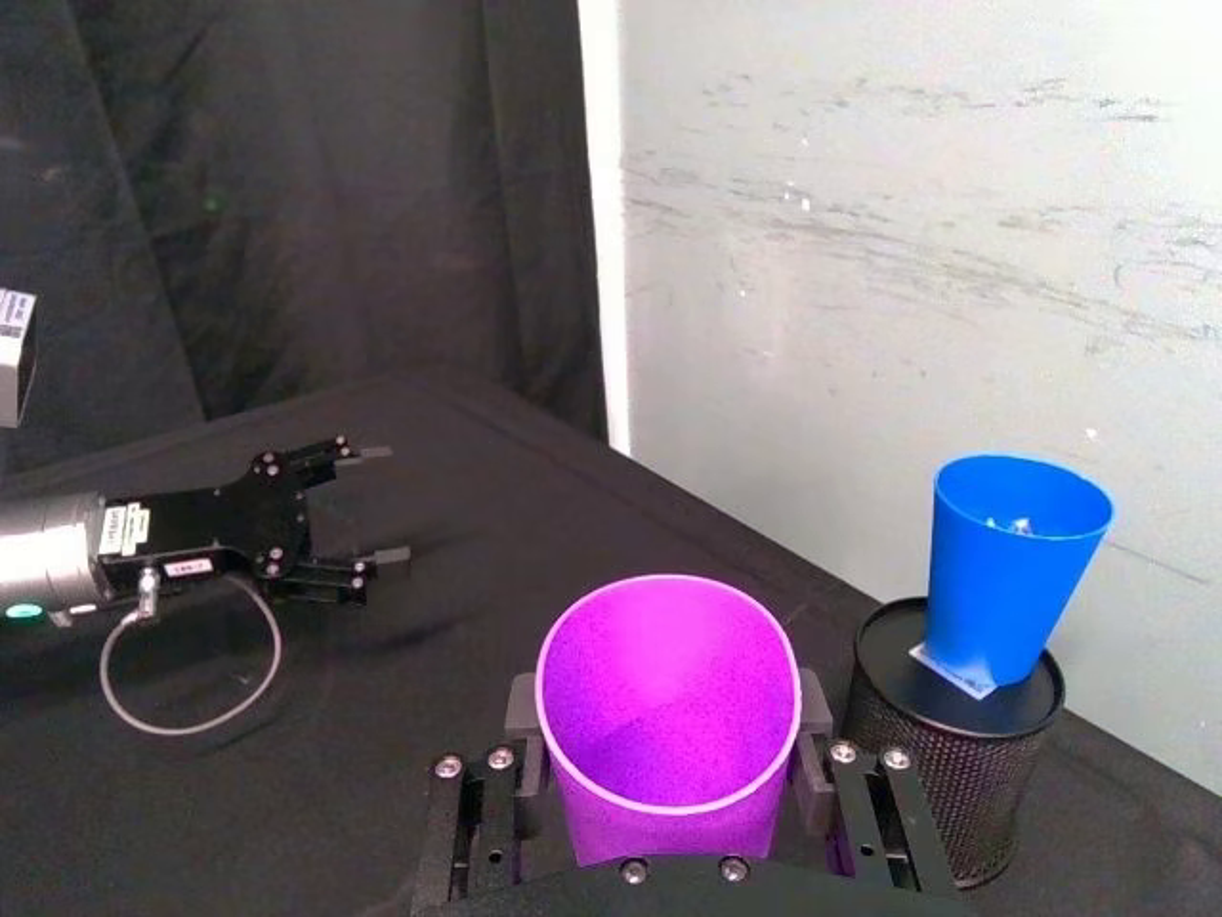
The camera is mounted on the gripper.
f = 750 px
how far apart the purple cup at pixel (669, 692) and the blue cup at pixel (995, 600)
No need to be exact. -> Approx. 18cm.
What's the overall length of the blue cup at pixel (995, 600)? No need to be exact. -> Approx. 9cm.
Which is farther out, the purple cup at pixel (669, 692) or the blue cup at pixel (995, 600)? -> The blue cup.
